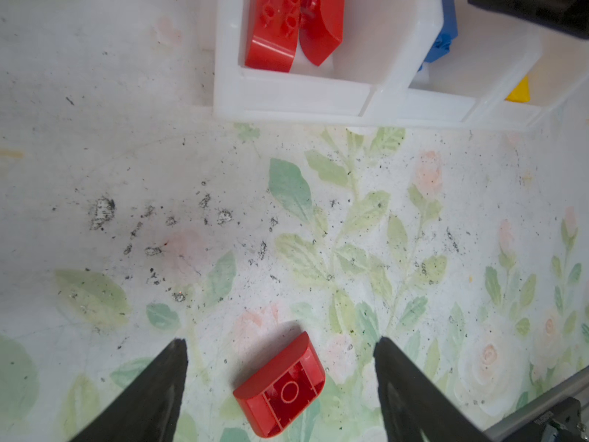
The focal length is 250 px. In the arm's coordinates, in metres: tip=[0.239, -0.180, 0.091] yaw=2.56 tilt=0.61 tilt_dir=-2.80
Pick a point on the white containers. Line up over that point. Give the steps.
White containers: at (301, 100)
Going straight down, the gripper lands at: (237, 294)
Gap right in the picture: about 0.031 m
Gap up in the picture: about 0.115 m
Picture right, in the arm's axes = (cos(yaw), sin(yaw)) = (cos(2.56), sin(2.56)) = (-0.836, 0.549)
Picture up, in the arm's axes = (-sin(yaw), cos(yaw)) = (-0.549, -0.836)
Move = gap right * picture right + gap up * picture up = 0.031 * (-0.836, 0.549) + 0.115 * (-0.549, -0.836) = (-0.089, -0.079) m
Target = tip + move = (0.239, -0.180) + (-0.089, -0.079) = (0.150, -0.259) m
Distance to move = sqrt((-0.089)^2 + (-0.079)^2) = 0.119 m
Lined up before the move (within 0.02 m)? 0.119 >= 0.02, so no
